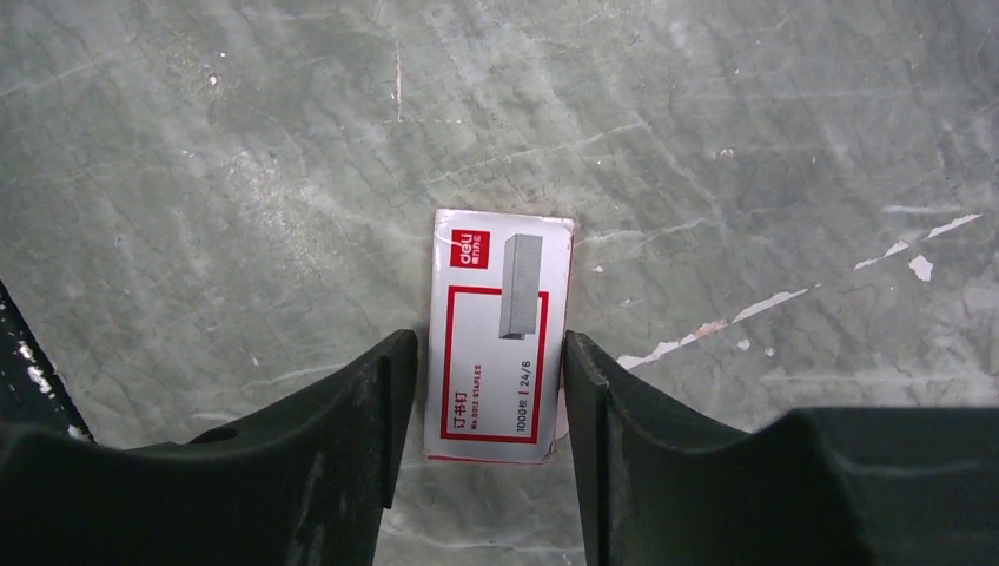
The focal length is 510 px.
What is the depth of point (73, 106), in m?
0.140
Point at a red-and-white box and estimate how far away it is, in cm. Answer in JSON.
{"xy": [501, 252], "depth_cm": 13.7}
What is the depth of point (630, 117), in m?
0.148
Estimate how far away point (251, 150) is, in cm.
14.4
